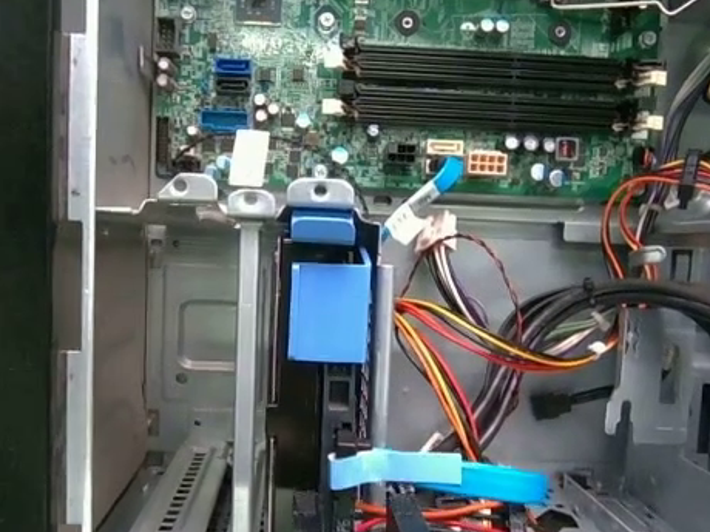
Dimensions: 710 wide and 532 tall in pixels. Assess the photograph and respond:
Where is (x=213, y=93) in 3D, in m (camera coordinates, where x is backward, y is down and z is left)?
(-0.293, -0.083, 0.068)

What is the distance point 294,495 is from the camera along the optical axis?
6.58 inches

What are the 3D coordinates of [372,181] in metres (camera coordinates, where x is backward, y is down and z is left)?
(-0.302, -0.041, -0.008)

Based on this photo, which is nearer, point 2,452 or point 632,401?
point 2,452

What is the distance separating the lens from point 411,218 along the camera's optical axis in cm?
25.2

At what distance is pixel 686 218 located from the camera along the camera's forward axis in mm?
287

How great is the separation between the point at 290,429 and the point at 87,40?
11.2cm

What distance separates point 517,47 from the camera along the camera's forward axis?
1.005ft

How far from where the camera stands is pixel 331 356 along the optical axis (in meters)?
0.162

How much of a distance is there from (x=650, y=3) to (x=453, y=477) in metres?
0.252

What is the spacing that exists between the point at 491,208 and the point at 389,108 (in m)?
0.073

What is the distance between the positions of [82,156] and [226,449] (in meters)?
0.196

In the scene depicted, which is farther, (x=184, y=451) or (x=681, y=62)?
(x=681, y=62)

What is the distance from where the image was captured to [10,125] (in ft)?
0.448

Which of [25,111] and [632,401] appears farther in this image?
[632,401]

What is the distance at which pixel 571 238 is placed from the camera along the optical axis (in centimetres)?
31.8

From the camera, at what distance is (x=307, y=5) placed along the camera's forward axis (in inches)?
11.70
